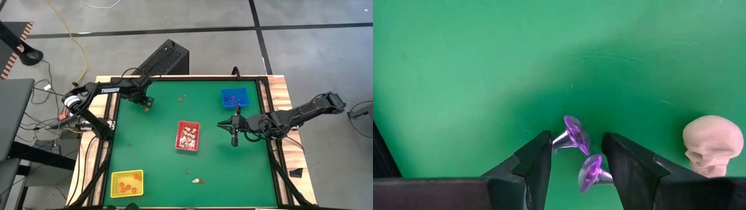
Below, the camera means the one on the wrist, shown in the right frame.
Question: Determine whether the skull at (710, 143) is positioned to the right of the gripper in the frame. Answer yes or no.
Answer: Yes.

